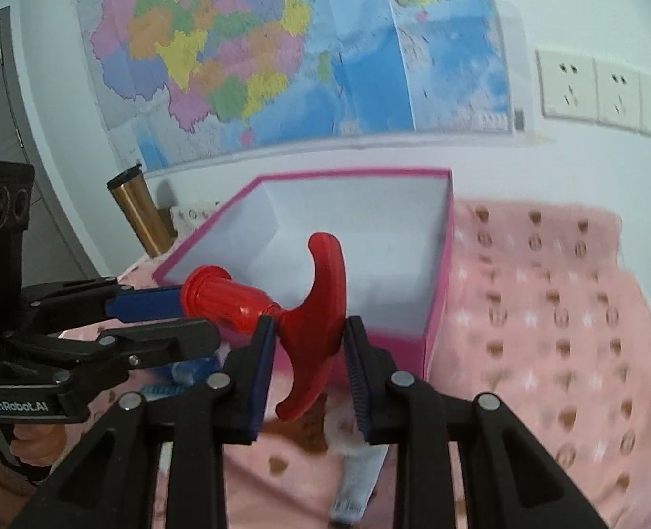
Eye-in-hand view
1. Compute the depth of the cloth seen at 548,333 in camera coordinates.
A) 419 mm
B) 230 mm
B
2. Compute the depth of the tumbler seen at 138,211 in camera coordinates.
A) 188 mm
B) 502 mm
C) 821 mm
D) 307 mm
B
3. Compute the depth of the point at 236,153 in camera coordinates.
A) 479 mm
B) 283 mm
A
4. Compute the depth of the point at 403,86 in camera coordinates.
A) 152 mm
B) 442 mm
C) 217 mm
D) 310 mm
D
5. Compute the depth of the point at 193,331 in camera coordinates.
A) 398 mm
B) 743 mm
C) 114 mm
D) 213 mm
C
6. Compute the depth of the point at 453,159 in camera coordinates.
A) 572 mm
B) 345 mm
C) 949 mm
B
